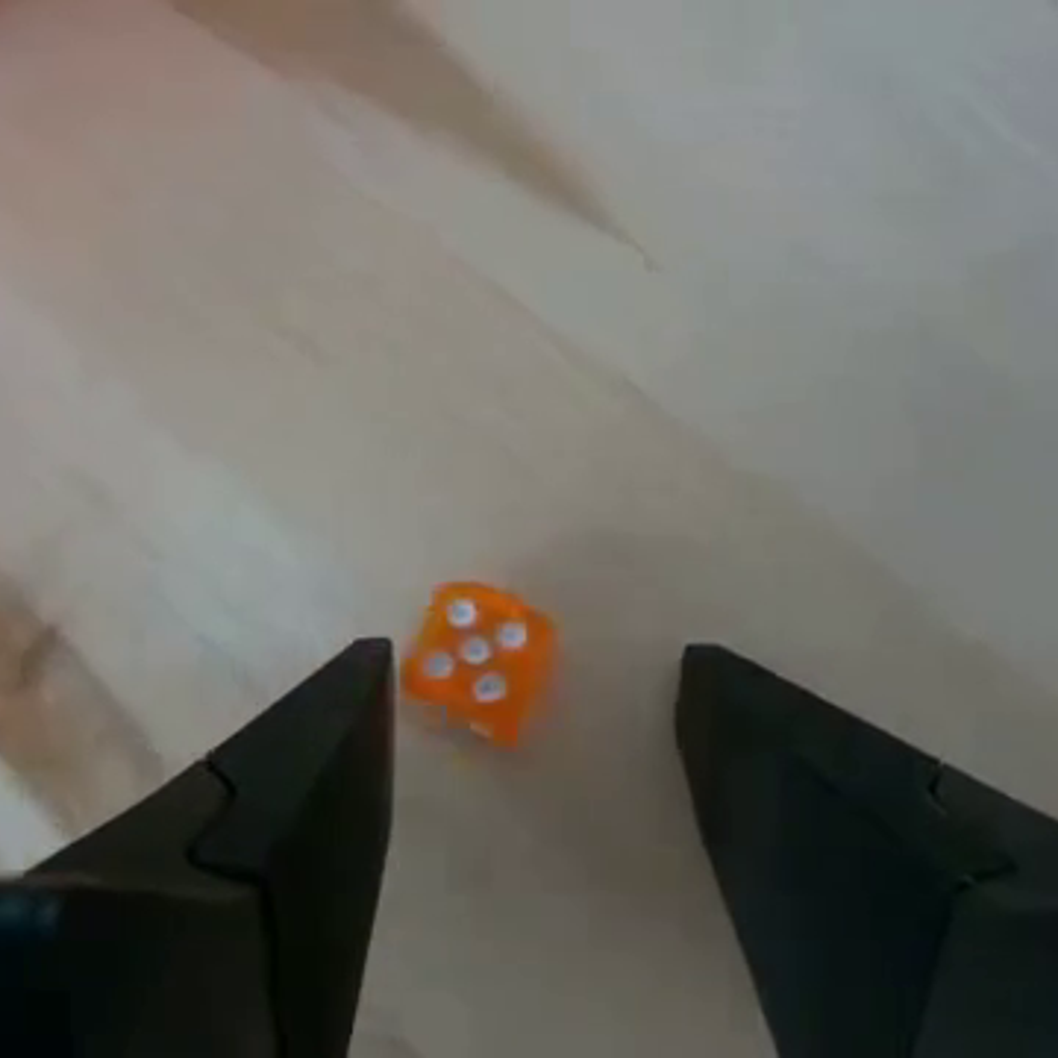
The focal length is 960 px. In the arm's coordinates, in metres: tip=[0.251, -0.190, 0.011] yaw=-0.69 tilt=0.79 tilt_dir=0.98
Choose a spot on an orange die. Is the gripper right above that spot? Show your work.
Orange die: pixel (477, 662)
Going straight down, the gripper lands at: (541, 706)
Gap right in the picture ≈ -0.007 m
Gap up in the picture ≈ 0.006 m
Picture right, in the arm's axes = (cos(yaw), sin(yaw)) = (cos(-0.69), sin(-0.69)) = (0.771, -0.637)
Picture up, in the arm's axes = (-sin(yaw), cos(yaw)) = (0.637, 0.771)
Move = gap right · picture right + gap up · picture up = -0.007 · (0.771, -0.637) + 0.006 · (0.637, 0.771) = (-0.002, 0.009) m
Goal = tip + move = (0.251, -0.190) + (-0.002, 0.009) = (0.249, -0.181) m
Distance to move = √((-0.002)² + 0.009²) = 0.009 m
Lined up (within 0.02 m)? 0.009 < 0.02, so yes
